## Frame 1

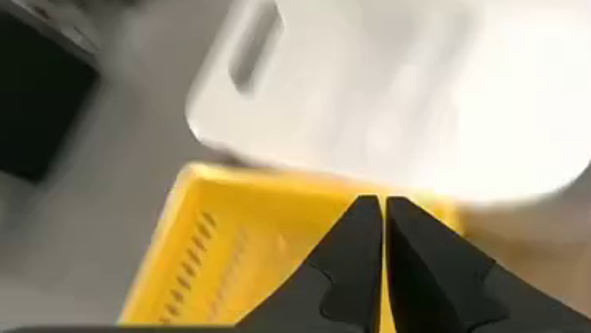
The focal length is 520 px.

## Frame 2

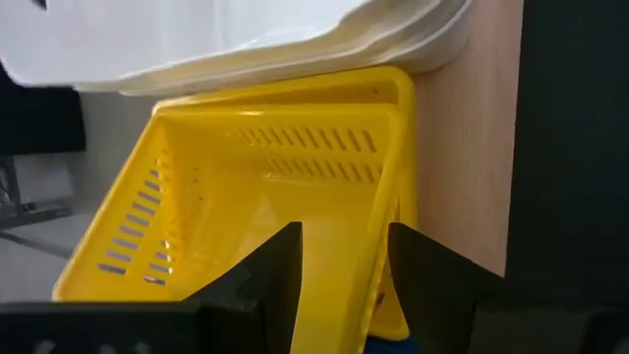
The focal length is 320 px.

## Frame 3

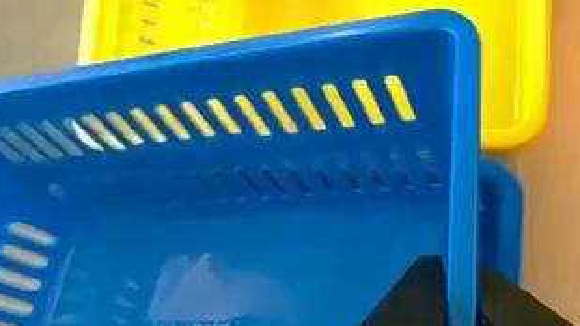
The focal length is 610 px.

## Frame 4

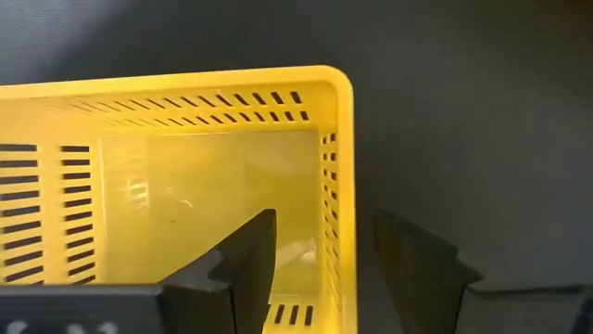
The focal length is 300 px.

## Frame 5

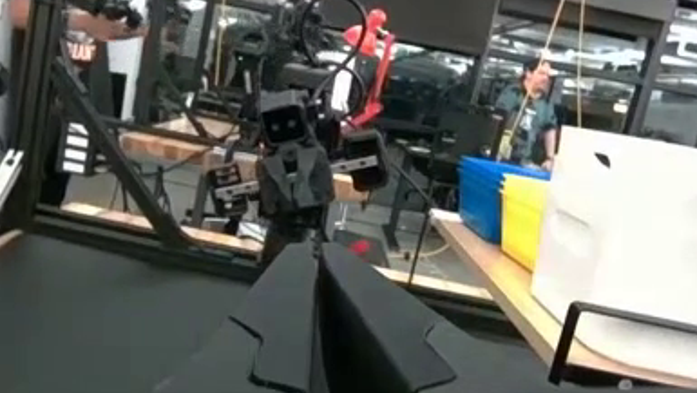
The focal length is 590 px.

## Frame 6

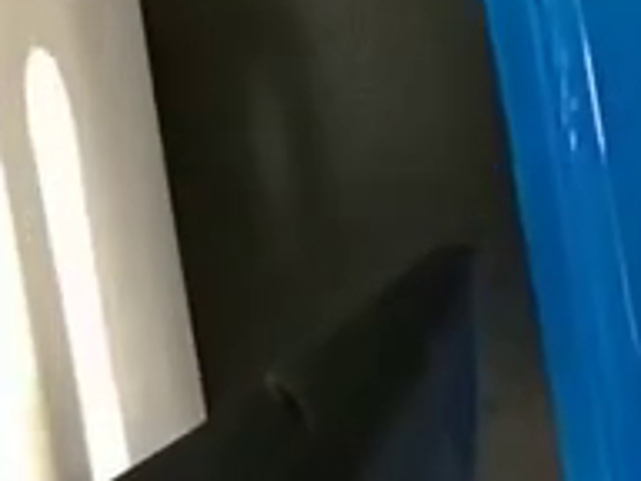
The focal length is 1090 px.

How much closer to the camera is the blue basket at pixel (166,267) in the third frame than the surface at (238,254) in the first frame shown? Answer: 5.1 inches
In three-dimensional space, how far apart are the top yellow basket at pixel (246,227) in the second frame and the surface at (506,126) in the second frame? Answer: 7.2 inches
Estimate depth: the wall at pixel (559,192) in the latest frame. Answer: 4.1 inches
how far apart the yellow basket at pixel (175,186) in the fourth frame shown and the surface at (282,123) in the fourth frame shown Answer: 2.9 inches
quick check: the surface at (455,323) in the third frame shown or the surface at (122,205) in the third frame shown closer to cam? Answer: the surface at (455,323) in the third frame shown
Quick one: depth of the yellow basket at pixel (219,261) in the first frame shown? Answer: 11.9 inches
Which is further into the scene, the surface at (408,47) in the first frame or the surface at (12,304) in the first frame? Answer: the surface at (12,304) in the first frame
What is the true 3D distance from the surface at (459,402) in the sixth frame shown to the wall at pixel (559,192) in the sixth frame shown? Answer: 1.0 inches
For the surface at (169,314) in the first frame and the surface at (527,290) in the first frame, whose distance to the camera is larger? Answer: the surface at (169,314) in the first frame
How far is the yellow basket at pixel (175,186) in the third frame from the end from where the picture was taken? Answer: 6.7 inches
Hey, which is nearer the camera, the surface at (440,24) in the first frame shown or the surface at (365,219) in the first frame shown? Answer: the surface at (365,219) in the first frame shown
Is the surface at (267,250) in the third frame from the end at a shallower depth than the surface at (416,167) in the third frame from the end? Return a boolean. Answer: true
